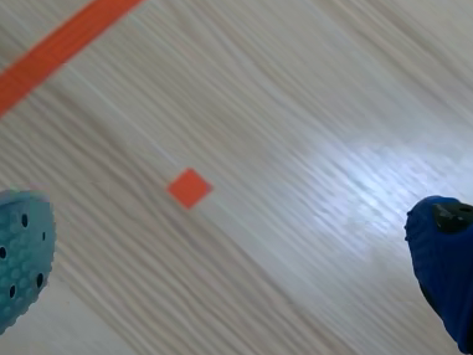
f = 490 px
How much is the width of the small orange-red square at (189, 189)? (Unit: inches) Number only. 0.7
Say the depth of the small orange-red square at (189, 189). (Unit: inches) Number only. 11.2
